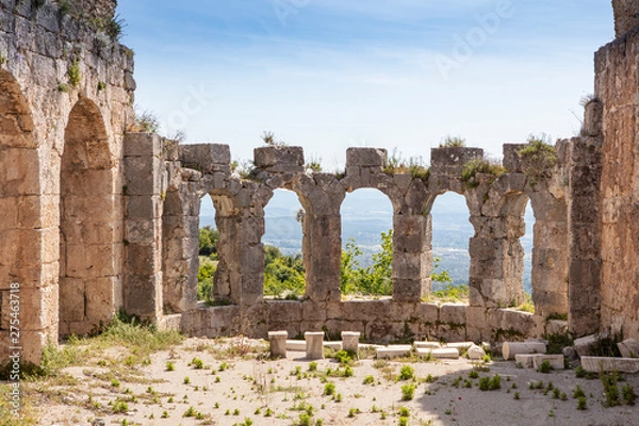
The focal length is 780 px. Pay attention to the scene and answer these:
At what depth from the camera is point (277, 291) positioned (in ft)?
64.2

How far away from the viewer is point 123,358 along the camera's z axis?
13031 mm

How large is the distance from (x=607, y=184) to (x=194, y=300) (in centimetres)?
888

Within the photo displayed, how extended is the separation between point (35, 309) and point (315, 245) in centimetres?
821

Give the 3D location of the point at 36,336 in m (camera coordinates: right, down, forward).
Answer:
(-4.02, 1.75, 11.11)

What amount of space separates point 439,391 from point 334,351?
345 centimetres

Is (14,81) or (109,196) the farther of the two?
(109,196)

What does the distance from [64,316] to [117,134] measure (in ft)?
11.8

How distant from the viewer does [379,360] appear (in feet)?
43.6

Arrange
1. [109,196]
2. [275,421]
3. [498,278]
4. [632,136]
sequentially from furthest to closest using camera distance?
1. [498,278]
2. [109,196]
3. [632,136]
4. [275,421]

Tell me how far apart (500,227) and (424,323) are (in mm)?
2827

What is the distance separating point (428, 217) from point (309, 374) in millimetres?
7222

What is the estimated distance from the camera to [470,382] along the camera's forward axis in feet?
37.3

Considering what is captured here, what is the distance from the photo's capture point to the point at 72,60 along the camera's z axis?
12656mm

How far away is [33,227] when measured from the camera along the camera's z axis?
440 inches

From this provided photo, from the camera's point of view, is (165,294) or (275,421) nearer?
(275,421)

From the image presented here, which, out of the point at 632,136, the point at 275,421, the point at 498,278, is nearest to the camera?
the point at 275,421

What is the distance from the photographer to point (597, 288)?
542 inches

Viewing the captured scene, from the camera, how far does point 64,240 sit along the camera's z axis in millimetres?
14688

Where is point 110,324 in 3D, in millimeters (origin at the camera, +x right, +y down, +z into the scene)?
(-3938, 2094, 14703)

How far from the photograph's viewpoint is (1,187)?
11.1 metres

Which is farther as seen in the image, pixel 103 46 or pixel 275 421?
pixel 103 46

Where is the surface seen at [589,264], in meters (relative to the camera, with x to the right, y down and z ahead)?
(4.77, 0.91, 13.81)
